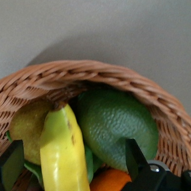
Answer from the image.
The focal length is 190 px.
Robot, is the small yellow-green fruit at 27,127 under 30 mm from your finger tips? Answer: No.
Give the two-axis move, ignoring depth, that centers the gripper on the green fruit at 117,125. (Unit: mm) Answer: Right 36 mm, then up 18 mm.
